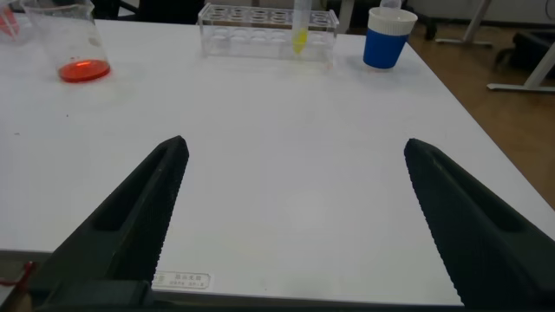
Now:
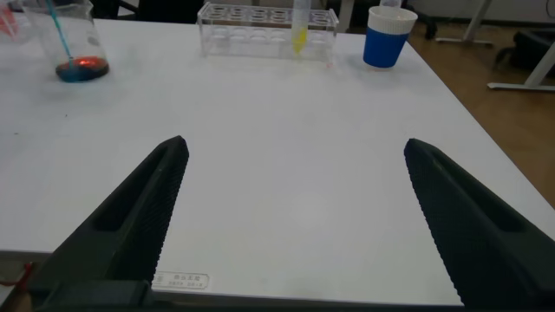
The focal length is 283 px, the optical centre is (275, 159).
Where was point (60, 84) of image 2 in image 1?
[61, 85]
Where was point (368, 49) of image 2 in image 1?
[369, 50]
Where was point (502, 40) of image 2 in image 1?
[502, 41]
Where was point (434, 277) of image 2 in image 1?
[434, 277]
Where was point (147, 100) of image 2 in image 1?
[148, 101]
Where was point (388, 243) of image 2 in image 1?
[388, 243]
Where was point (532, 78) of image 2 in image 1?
[531, 79]
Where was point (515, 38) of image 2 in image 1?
[514, 39]
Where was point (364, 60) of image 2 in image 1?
[364, 61]
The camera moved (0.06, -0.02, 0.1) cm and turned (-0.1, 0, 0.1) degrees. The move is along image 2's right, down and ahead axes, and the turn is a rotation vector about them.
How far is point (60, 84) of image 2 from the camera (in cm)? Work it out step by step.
Same point in image 1: (61, 85)
Lens distortion: small
Without the rotation = (61, 85) rotated by (0.1, 0, -0.1) degrees = (61, 85)
Disparity in x = 61 - 60 = 1 px, too small to triangulate
Depth ~ 42.1 cm
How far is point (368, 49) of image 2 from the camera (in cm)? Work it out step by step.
Same point in image 1: (369, 50)
Lens distortion: small
Without the rotation = (369, 50) rotated by (0.1, 0, -0.1) degrees = (369, 49)
Disparity in x = 369 - 368 = 1 px, too small to triangulate
Depth ~ 49.3 cm
